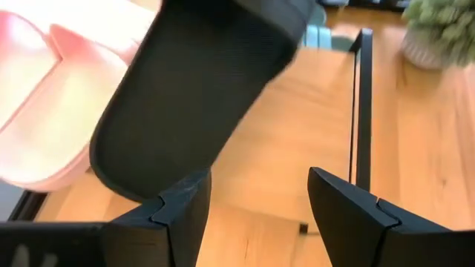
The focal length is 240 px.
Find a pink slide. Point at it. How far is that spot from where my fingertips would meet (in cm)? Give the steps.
Where the fingertips would meet: pixel (262, 178), depth ≈ 11.0 cm
Pink slide: pixel (63, 69), depth ≈ 24.4 cm
Ahead = object depth - fingertip depth = 24.4 - 11.0 = 13.4 cm
Right of the fingertips ≈ -19.1 cm
Down from the fingertips ≈ -8.8 cm
Distance = √(ahead² + right² + down²) = √(13.4² + (-19.1)² + (-8.8)²) = 24.9 cm
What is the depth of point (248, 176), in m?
0.220
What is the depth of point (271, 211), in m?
0.204
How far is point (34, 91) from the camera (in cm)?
23.2
